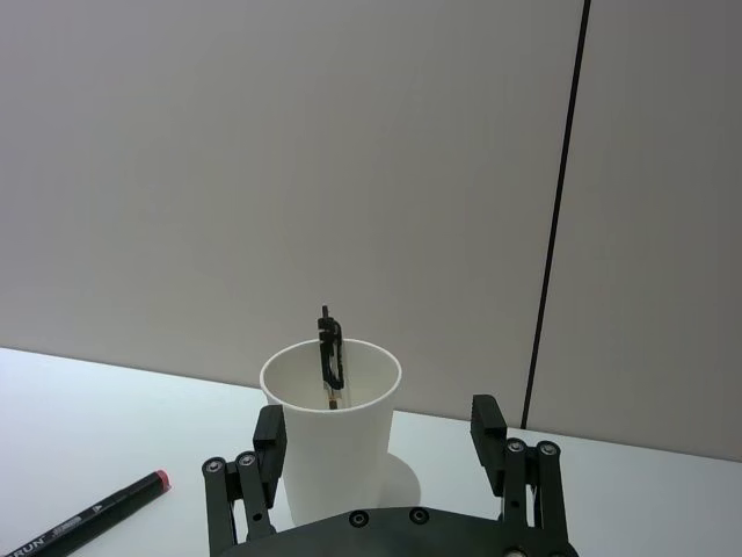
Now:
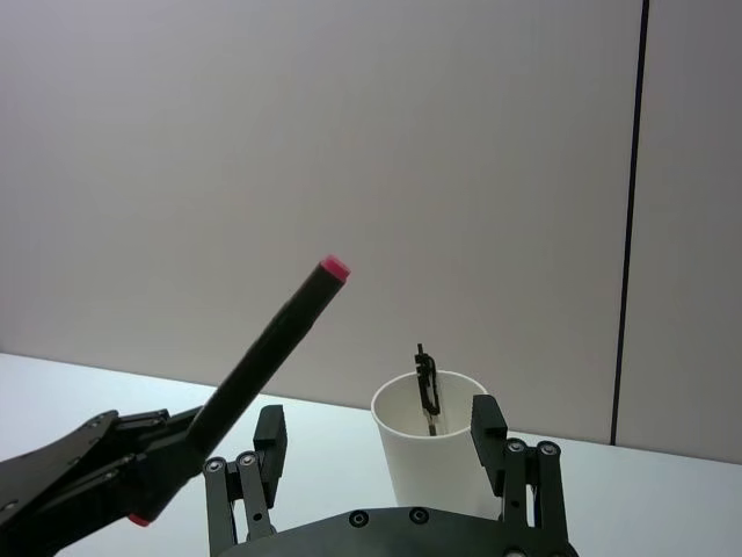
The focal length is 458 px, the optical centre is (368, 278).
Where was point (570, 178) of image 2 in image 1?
[505, 130]
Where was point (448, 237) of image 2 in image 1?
[366, 190]
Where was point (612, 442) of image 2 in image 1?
[523, 426]
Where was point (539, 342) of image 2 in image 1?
[457, 316]
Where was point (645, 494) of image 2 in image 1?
hidden
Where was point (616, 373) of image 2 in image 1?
[533, 352]
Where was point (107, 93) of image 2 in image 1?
out of view
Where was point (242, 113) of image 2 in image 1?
[128, 15]
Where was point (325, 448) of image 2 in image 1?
[207, 431]
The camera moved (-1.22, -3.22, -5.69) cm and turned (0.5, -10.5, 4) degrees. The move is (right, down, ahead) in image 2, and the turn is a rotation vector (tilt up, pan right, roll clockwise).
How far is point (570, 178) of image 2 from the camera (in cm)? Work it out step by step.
In image 1: (505, 130)
Lens distortion: small
Without the rotation = (505, 130) rotated by (-0.5, 10.5, -4) degrees = (591, 111)
Parallax in y = 111 - 178 = -67 px
Pixels from centre = 111 - 278 = -167 px
Depth = (focal length * move down - pixels from centre * move ahead) / parallax = (458 * (-3.22) - (-167) * (-5.69)) / (-67) = (-1474.76 - 950.23) / (-67) = -2424.99 / (-67) = 36.2 cm
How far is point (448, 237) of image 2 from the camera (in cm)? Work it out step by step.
In image 1: (366, 190)
Lens distortion: small
Without the rotation = (366, 190) rotated by (-0.5, 10.5, -4) degrees = (445, 190)
Parallax in y = 190 - 237 = -47 px
Pixels from centre = 190 - 278 = -88 px
Depth = (focal length * move down - pixels from centre * move ahead) / parallax = (458 * (-3.22) - (-88) * (-5.69)) / (-47) = (-1474.76 - 500.72) / (-47) = -1975.48 / (-47) = 42.0 cm
